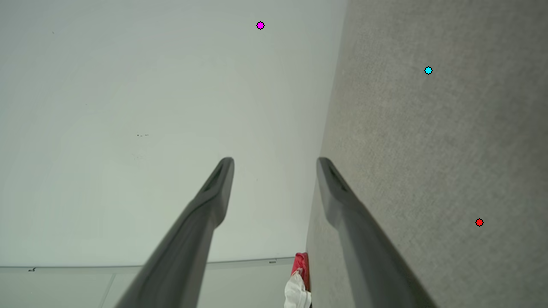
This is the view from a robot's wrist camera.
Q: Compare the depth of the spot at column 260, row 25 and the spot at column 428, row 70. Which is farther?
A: The spot at column 260, row 25.
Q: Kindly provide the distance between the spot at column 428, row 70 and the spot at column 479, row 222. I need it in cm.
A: 10.5 cm.
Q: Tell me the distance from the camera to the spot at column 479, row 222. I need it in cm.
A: 11.5 cm.
